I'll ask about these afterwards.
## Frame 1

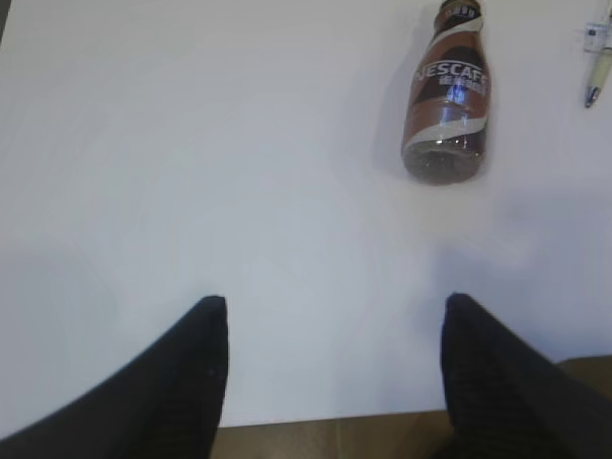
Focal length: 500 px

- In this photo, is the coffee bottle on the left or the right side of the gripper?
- right
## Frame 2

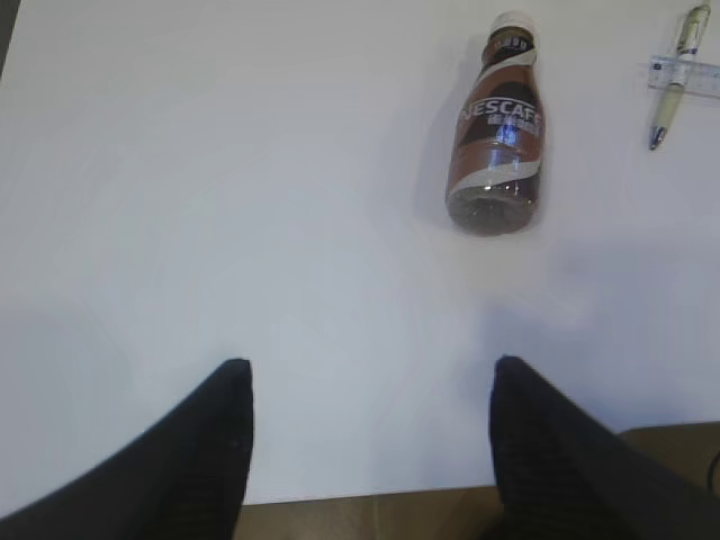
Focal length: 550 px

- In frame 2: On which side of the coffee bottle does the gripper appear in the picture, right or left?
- left
